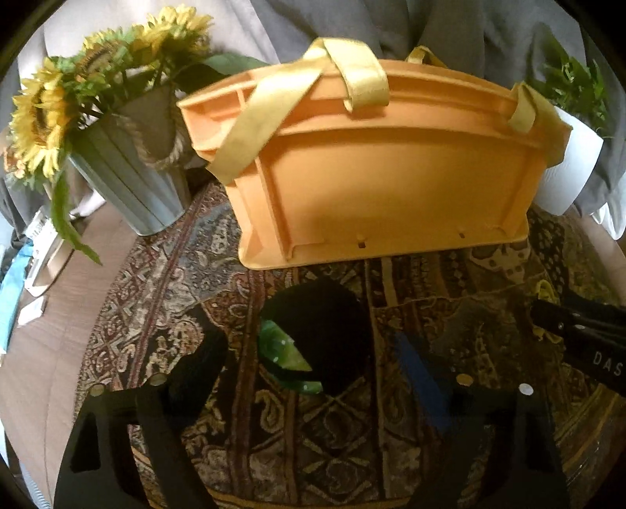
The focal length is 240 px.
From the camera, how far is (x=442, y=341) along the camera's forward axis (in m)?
0.144

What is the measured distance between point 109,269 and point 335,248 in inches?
11.22

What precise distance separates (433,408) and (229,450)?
0.409ft

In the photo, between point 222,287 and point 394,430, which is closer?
point 394,430

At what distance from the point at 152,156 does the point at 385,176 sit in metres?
0.220

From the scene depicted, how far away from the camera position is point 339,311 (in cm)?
10.8

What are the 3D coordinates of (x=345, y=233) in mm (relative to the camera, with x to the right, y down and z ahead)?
(27, -25, 184)

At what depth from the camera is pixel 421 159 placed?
0.430 feet

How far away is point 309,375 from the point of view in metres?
0.099

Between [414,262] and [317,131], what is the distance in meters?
0.129

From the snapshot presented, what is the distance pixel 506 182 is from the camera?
0.139 meters

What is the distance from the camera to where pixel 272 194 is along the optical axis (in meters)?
0.143

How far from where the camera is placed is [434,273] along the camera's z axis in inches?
7.02

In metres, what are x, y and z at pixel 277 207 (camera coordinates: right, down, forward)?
(-0.021, -0.039, 0.156)

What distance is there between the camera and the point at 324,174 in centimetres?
14.2

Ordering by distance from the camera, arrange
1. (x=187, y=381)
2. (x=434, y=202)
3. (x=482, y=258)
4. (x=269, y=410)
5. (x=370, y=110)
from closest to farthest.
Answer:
(x=187, y=381), (x=370, y=110), (x=269, y=410), (x=434, y=202), (x=482, y=258)

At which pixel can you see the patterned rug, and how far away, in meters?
(164, 298), 0.193 meters

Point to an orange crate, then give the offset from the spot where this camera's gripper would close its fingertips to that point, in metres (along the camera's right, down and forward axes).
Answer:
[384, 172], offset (0.047, -0.094, 0.010)

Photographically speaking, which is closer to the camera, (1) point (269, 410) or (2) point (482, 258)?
(1) point (269, 410)
